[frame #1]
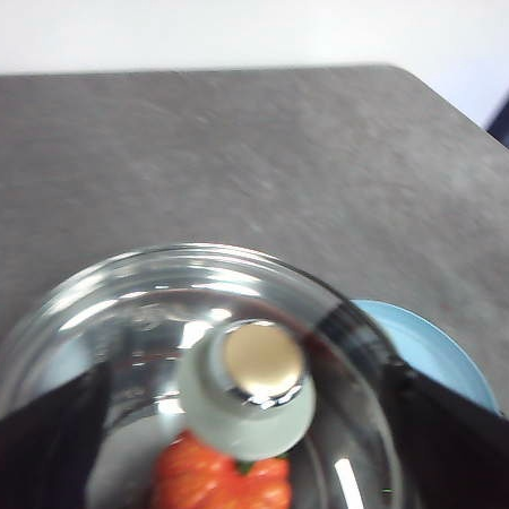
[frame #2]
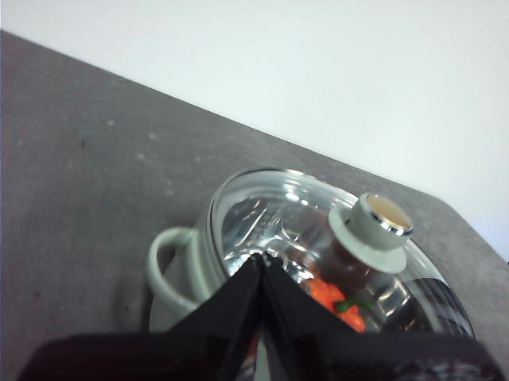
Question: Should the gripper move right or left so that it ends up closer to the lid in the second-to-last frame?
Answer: left

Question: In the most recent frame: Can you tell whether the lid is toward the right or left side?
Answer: right

